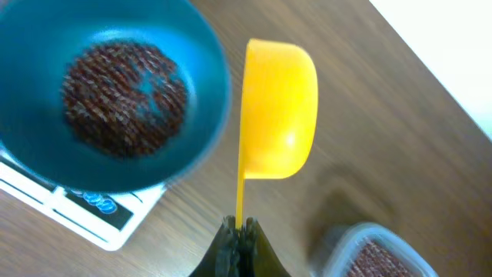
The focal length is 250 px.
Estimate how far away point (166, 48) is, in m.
0.247
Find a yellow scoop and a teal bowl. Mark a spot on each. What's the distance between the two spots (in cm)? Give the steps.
Yellow scoop: at (279, 105), depth ≈ 9.7 cm
Teal bowl: at (50, 28), depth ≈ 19.8 cm
Offset across the image ≈ 18.5 cm
Depth offset = 19.8 − 9.7 = 10.1 cm
Total distance = √(offset across the image² + depth offset²) = √(18.5² + 10.1²) = 21.1 cm
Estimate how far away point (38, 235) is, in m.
0.250
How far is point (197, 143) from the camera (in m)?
0.220
